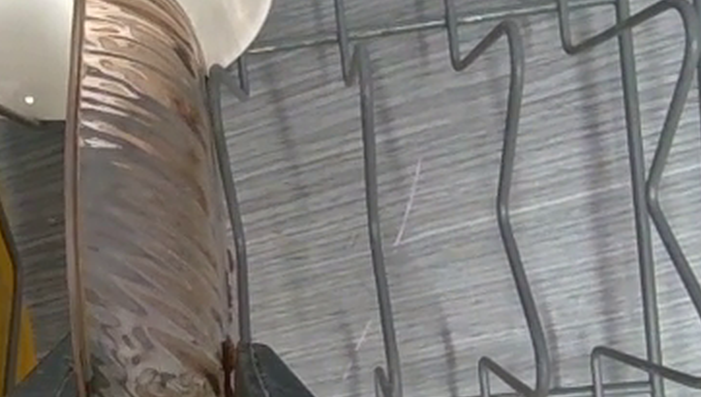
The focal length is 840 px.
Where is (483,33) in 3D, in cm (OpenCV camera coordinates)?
(3.8, -4.9, 27.0)

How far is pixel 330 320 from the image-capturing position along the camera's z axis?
0.876ft

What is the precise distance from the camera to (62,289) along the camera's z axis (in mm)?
261

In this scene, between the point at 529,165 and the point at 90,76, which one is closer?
the point at 90,76

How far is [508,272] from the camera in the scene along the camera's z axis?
0.270 meters

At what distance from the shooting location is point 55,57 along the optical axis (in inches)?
8.91

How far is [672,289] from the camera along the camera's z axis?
0.271 metres

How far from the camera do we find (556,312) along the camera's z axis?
27.0cm

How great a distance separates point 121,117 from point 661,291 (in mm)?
193

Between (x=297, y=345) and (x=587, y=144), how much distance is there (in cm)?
10.6

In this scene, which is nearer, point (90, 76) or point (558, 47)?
point (90, 76)

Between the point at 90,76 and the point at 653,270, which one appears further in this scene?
the point at 653,270

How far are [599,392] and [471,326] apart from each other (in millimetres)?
41

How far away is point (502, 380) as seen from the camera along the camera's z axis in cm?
26.9

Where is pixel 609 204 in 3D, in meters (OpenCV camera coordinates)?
(0.075, 0.002, 0.271)

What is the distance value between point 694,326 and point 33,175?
20.9cm

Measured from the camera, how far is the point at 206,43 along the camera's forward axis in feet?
0.703

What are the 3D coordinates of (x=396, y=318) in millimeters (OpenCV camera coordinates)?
(13, 38, 268)

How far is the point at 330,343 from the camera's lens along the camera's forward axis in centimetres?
26.7

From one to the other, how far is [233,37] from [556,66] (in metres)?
0.107

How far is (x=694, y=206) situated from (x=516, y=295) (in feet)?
0.186
